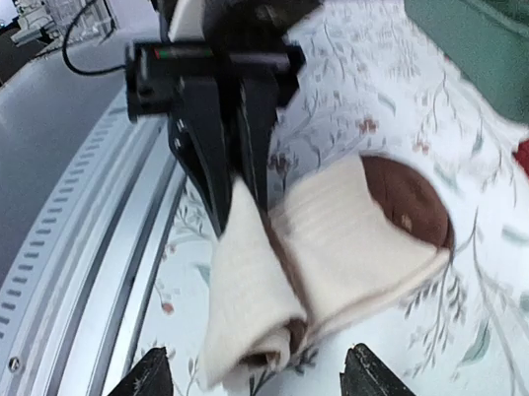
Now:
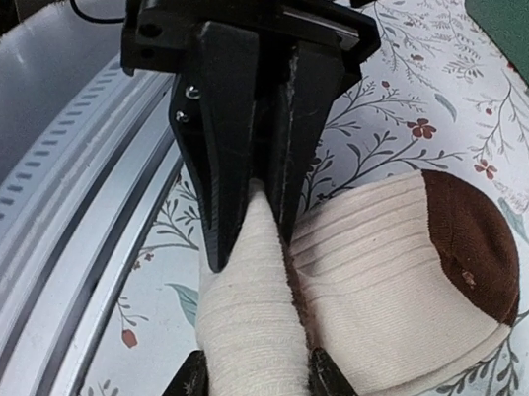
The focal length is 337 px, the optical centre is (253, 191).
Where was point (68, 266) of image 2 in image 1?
[110, 268]
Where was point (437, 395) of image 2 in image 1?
[400, 309]
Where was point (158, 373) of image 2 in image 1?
[193, 327]
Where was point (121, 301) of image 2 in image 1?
[157, 285]
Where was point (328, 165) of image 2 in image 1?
[296, 166]
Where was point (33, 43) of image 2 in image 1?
[27, 100]
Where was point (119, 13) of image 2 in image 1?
[105, 64]
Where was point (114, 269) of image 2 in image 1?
[147, 264]
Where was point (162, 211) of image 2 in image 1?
[177, 216]
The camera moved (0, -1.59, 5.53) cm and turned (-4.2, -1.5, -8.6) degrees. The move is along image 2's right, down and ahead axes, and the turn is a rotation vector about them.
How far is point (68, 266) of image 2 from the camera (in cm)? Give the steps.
Match in image 1: (110, 268)
Lens distortion: too large to triangulate
Depth by eye ~ 14.5 cm
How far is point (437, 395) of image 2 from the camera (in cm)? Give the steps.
Match in image 1: (400, 309)
Lens distortion: too large to triangulate
Depth by eye ~ 9.3 cm
